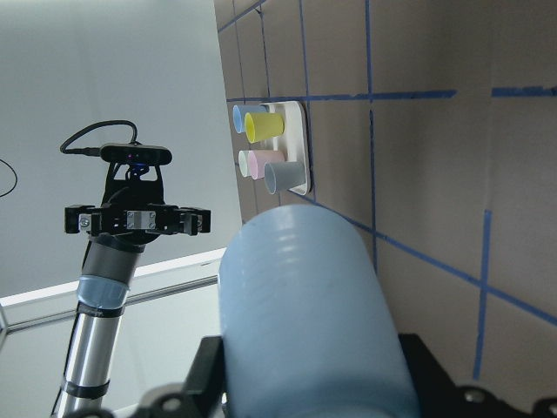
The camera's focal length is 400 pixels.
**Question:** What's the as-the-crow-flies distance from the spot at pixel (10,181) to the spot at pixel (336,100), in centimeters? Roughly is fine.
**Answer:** ~164 centimeters

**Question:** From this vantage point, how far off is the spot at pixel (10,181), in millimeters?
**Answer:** ~1764 millimeters

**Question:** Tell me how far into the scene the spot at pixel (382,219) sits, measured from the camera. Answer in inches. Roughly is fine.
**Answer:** ~27 inches

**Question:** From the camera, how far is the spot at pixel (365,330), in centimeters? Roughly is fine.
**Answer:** ~12 centimeters

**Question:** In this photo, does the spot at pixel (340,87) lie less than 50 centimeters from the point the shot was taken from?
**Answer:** no

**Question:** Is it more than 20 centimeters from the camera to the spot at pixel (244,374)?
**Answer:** no

